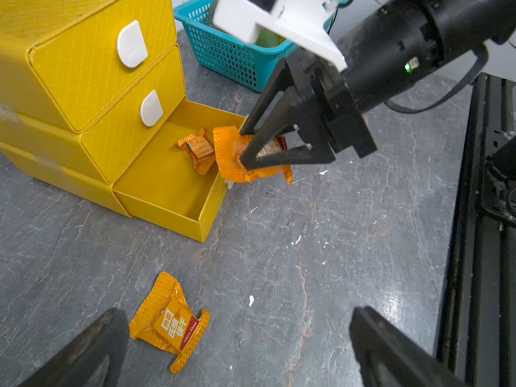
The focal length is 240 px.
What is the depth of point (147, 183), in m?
0.374
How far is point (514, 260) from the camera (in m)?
0.314
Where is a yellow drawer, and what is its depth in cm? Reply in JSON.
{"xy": [8, 32], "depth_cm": 18.5}
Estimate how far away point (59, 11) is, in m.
0.209
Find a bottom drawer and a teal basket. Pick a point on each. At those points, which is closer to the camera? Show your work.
Bottom drawer: at (167, 195), depth ≈ 36.4 cm
Teal basket: at (238, 60), depth ≈ 47.2 cm
Compare the depths: 36.4 < 47.2
Answer: bottom drawer
